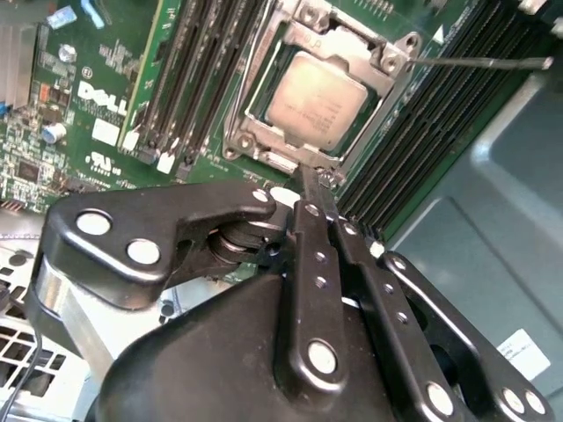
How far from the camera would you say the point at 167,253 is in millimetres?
72

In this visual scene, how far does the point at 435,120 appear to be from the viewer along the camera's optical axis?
0.19 m

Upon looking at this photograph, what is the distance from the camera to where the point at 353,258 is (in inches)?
4.16

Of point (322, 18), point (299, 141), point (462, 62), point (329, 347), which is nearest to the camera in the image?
point (329, 347)

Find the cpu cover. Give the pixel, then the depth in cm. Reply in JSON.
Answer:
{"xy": [383, 62], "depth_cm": 16.7}

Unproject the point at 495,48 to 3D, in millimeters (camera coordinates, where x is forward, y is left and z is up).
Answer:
(168, -105, 78)

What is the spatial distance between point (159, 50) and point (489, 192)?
0.17 metres

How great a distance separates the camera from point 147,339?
5.8 centimetres

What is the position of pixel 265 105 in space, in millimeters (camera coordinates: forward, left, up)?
(180, 8, 54)

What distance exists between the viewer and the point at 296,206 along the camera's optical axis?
11.8 cm

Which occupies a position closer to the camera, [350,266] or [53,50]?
[350,266]

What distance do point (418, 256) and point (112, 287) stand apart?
0.18 meters

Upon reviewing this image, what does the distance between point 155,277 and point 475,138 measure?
0.638 ft

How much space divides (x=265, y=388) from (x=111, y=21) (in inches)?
6.94

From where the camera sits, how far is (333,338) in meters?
0.07

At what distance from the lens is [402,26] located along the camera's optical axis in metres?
0.16

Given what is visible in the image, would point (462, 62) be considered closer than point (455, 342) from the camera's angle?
No

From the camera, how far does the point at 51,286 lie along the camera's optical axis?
0.229ft

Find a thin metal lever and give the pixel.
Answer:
(478, 61)
